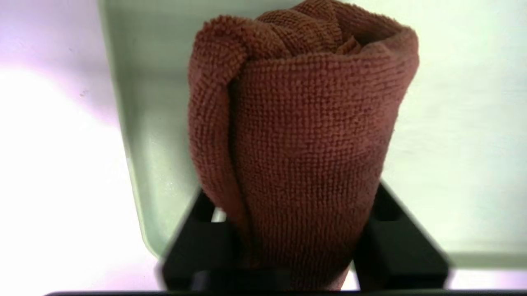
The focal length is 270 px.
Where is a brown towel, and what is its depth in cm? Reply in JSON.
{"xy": [302, 71], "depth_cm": 7.1}
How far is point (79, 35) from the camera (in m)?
0.12
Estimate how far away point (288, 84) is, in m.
0.07
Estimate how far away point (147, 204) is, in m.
0.17
